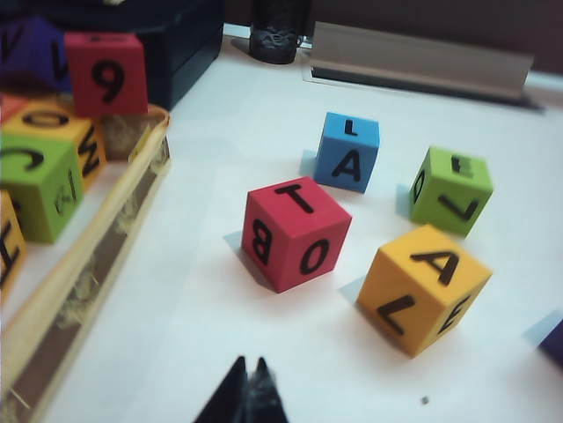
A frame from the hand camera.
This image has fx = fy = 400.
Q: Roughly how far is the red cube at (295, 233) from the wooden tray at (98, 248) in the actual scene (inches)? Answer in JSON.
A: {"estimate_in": 4.4}
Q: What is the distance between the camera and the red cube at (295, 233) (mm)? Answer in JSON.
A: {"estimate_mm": 239}
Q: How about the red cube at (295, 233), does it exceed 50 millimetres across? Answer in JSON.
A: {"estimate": true}
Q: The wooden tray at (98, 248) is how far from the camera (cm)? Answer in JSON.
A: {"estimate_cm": 22.2}
